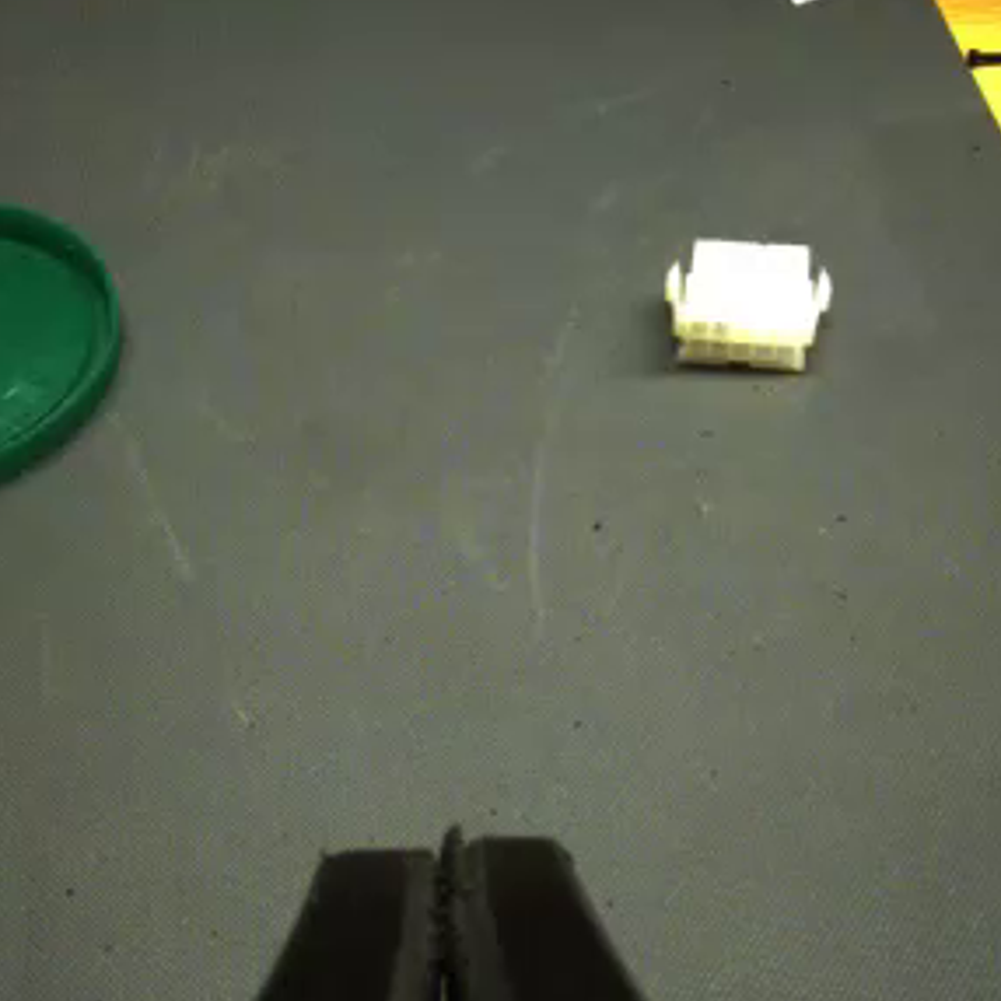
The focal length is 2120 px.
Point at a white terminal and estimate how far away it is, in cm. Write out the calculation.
Pixel: (747, 306)
Opposite edges: (665, 299), (825, 310)
Size in pixels = √((825 - 665)² + (310 - 299)²) = 160 px
True size ≈ 2.7 cm
Depth = focal length · true size / size in pixels = 2120 · 2.7 / 160 = 35.8 cm
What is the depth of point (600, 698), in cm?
30.3
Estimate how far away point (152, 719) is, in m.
0.30
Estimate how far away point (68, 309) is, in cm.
37.1
